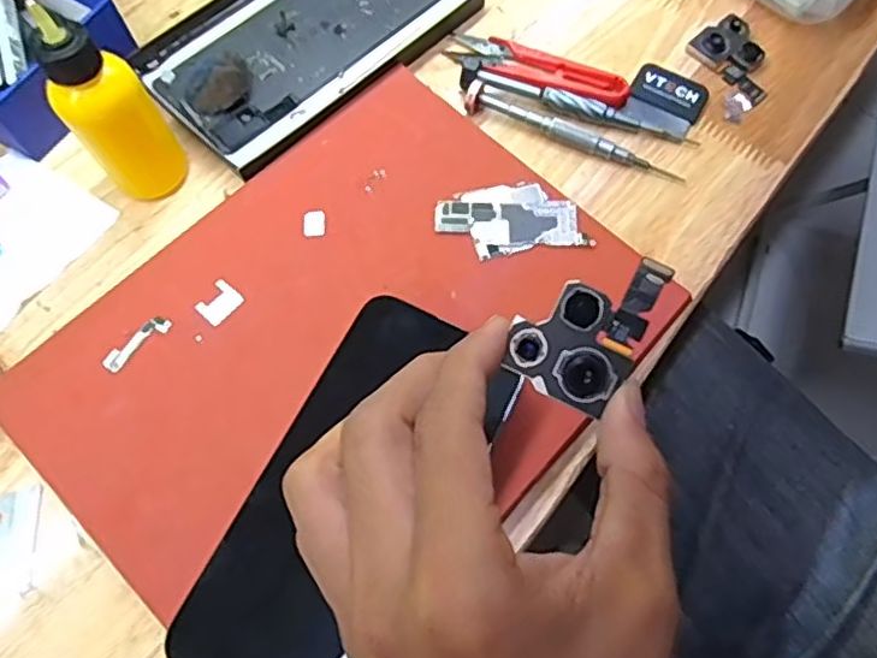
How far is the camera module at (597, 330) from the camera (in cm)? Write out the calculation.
Edge pixels: (646, 259), (572, 409)
True size across the line of sight: about 5.2 cm
Size in pixels = sqrt((646 - 572)^2 + (409 - 259)^2) = 167 px
Focal length: about 710 px
Distance from the camera = focal length * true size / size in pixels = 710 * 5.2 / 167 = 22.1 cm
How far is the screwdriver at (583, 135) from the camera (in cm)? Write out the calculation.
Edge pixels: (466, 88), (683, 182)
True size across the line of sight: about 12.2 cm
Size in pixels = sqrt((683 - 466)^2 + (182 - 88)^2) = 236 px
Distance from the camera = focal length * true size / size in pixels = 710 * 12.2 / 236 = 36.7 cm
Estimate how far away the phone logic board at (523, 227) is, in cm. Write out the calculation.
Edge pixels: (434, 230), (578, 212)
True size across the line of sight: about 7.0 cm
Size in pixels = sqrt((578 - 434)^2 + (230 - 212)^2) = 145 px
Distance from the camera = focal length * true size / size in pixels = 710 * 7.0 / 145 = 34.3 cm
